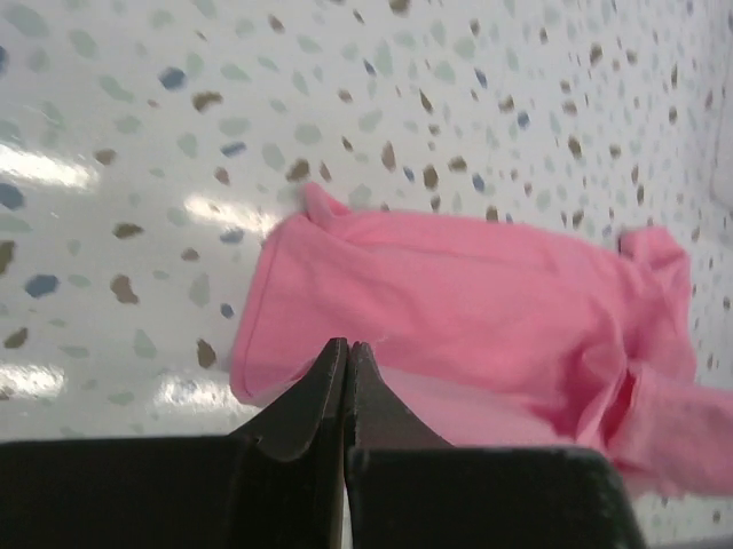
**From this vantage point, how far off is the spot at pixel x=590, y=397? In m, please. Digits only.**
0.385

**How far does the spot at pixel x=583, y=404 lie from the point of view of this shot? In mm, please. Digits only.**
388

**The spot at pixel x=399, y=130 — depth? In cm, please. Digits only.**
34.8

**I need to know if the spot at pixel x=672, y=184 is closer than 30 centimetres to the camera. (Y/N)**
N.

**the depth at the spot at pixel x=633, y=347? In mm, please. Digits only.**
439

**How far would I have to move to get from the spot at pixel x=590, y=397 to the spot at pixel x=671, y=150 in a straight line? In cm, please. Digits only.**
32.2

